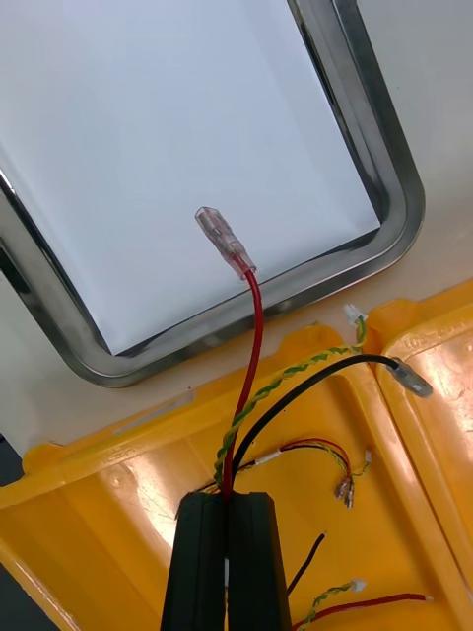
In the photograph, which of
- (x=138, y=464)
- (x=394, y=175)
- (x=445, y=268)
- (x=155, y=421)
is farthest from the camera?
(x=138, y=464)

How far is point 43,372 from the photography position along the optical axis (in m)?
0.32

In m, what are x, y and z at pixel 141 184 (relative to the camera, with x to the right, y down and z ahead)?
(-0.058, -0.087, 0.259)

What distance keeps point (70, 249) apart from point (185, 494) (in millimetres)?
227

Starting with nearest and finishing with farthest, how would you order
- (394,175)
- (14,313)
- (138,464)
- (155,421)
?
1. (394,175)
2. (155,421)
3. (14,313)
4. (138,464)

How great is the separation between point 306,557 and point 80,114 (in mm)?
409

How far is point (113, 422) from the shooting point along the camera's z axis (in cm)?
32.7

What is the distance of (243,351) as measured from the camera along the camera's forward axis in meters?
0.30

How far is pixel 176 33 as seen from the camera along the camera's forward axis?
0.23 metres

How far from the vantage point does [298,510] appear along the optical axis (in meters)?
0.34

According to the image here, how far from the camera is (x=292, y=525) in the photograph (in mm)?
348

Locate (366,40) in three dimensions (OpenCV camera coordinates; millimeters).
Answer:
(72, -144, 202)

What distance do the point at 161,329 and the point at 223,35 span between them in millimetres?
193

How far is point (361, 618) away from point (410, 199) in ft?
1.33

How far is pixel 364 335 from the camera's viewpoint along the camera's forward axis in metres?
0.27

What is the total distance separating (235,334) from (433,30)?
21.8 cm

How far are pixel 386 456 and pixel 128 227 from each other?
0.23 meters

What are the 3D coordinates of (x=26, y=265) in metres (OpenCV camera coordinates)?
(-0.135, -0.033, 0.259)

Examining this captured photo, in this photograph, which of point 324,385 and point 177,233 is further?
point 324,385

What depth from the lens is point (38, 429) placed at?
333 mm

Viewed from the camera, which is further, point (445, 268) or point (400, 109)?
point (445, 268)

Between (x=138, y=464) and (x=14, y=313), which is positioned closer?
(x=14, y=313)

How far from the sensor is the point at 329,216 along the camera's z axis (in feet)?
0.85
